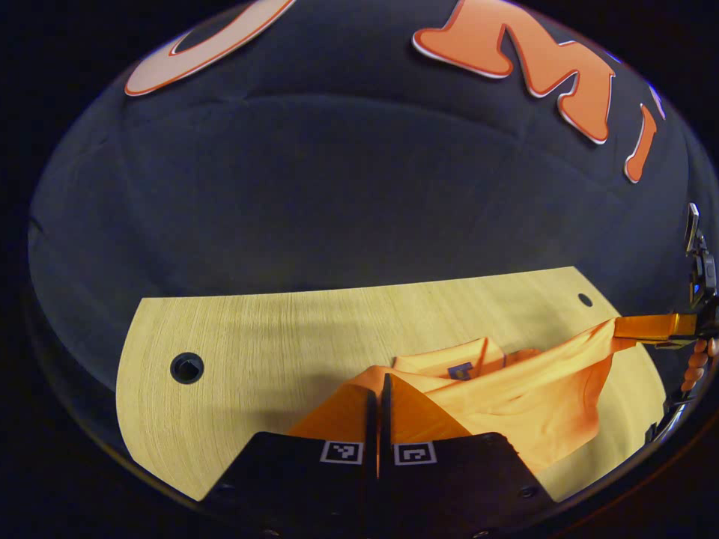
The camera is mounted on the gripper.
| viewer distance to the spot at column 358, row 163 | 220 mm |
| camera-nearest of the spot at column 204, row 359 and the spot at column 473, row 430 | the spot at column 473, row 430 |
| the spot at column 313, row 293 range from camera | 368 mm |
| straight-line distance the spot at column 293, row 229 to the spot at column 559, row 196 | 442 mm |
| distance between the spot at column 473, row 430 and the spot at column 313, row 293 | 315 mm |
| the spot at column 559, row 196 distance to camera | 297 mm |
